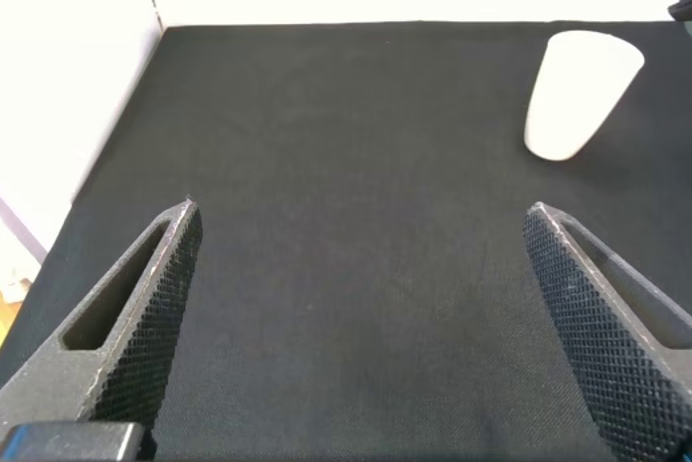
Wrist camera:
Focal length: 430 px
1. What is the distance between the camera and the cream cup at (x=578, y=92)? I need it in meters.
0.376 meters.
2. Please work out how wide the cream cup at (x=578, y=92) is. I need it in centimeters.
7.3 centimeters.
